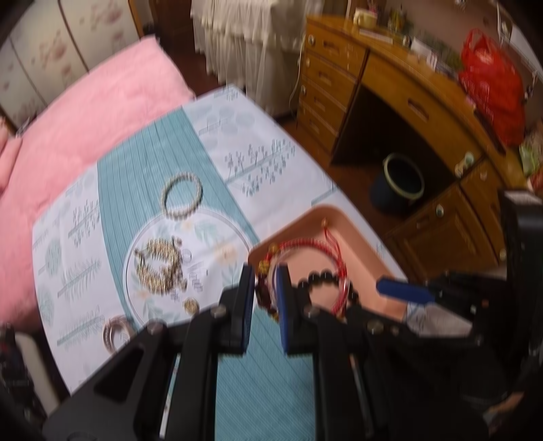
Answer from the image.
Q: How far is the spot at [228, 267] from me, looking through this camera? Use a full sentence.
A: Measured from the camera, the spot at [228, 267] is 264 millimetres away.
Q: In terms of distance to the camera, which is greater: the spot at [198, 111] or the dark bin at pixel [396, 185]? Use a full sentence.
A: Between the spot at [198, 111] and the dark bin at pixel [396, 185], the object deeper in the scene is the dark bin at pixel [396, 185].
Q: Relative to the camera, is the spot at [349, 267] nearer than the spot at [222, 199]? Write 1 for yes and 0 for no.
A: 1
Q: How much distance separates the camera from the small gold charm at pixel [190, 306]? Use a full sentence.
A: The photo places the small gold charm at pixel [190, 306] at a depth of 239 millimetres.
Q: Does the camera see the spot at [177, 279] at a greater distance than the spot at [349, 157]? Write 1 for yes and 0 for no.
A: 0
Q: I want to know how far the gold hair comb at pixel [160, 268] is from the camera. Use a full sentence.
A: From the viewpoint of this photo, the gold hair comb at pixel [160, 268] is 259 millimetres away.
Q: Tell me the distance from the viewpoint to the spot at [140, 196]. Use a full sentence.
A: The spot at [140, 196] lies at roughly 308 millimetres from the camera.
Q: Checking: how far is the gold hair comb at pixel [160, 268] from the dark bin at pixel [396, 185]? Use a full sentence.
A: The distance from the gold hair comb at pixel [160, 268] to the dark bin at pixel [396, 185] is 1052 millimetres.
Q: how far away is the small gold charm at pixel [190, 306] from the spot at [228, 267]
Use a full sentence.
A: The small gold charm at pixel [190, 306] lies at a distance from the spot at [228, 267] of about 74 millimetres.
